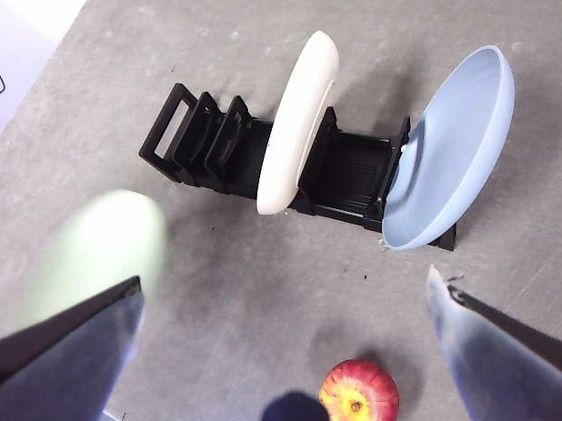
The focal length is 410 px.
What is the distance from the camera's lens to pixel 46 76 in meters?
0.84

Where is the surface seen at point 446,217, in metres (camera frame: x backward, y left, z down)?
(-0.307, -0.125, 0.005)

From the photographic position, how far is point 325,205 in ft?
1.60

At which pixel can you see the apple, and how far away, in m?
(358,395), 0.070 m

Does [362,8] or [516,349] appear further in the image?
[362,8]

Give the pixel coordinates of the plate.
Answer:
(105, 246)

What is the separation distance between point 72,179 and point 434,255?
579 millimetres

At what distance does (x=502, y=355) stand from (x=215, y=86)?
2.101 feet

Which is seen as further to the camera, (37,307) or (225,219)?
(37,307)

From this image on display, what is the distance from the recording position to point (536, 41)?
0.49 metres

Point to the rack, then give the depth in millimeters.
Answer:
[346,174], 509 millimeters

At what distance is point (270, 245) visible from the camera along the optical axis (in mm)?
515

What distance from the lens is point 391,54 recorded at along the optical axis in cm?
56.6

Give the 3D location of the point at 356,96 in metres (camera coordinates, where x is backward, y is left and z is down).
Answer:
(-0.559, -0.104, -0.156)

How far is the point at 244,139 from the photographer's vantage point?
579 millimetres

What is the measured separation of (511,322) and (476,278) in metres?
0.37

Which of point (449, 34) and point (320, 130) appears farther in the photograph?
point (449, 34)

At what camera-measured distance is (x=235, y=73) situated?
25.92 inches

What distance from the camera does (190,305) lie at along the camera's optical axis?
1.709ft

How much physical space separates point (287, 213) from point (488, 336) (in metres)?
0.44
